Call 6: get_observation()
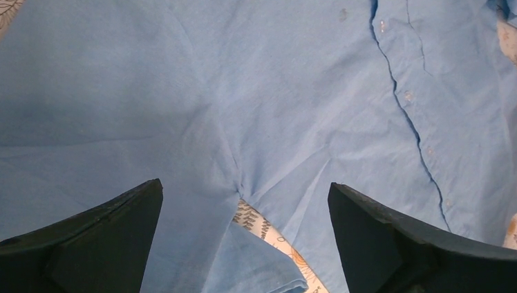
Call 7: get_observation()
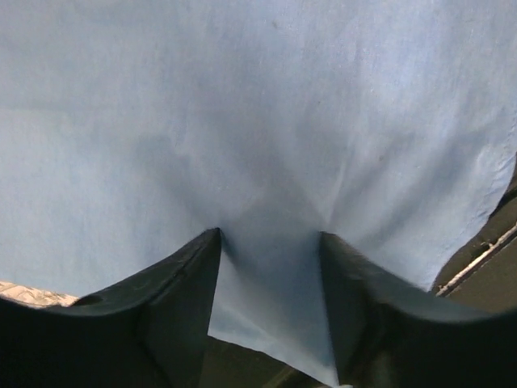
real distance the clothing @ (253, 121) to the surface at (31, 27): 4.8in.
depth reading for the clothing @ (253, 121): 5.9in.
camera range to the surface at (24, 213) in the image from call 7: 7.4in.
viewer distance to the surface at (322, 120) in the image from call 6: 11.5in.
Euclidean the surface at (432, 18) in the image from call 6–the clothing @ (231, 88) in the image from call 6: 11.0in.
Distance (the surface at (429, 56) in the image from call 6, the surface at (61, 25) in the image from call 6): 15.1in.
